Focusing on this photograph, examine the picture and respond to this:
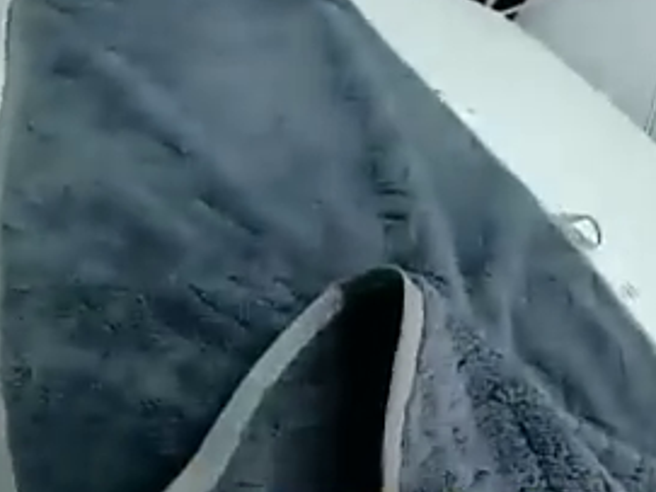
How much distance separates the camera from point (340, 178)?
25.3 centimetres

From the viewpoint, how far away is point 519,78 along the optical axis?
588mm

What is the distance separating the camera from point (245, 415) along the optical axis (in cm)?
13.8

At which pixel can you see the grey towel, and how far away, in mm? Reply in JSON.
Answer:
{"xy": [236, 265], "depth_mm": 186}

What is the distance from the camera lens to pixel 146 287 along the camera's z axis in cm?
16.5

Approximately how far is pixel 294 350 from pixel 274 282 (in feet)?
0.12

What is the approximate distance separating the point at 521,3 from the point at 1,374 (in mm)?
2756

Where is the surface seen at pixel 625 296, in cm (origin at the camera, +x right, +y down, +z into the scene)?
(19.6, 3.4, 29.4)

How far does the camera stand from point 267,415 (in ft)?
0.47

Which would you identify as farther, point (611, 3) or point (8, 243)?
point (611, 3)

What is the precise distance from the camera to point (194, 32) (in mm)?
314

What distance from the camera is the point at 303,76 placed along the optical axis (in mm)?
323

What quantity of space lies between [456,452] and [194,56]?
0.26 meters

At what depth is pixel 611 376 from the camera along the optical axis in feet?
0.73

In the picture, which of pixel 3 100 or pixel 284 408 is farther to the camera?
pixel 3 100

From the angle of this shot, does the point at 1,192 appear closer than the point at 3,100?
Yes

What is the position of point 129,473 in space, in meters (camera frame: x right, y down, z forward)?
(-0.056, 0.060, 0.121)

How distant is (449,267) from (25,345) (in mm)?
177
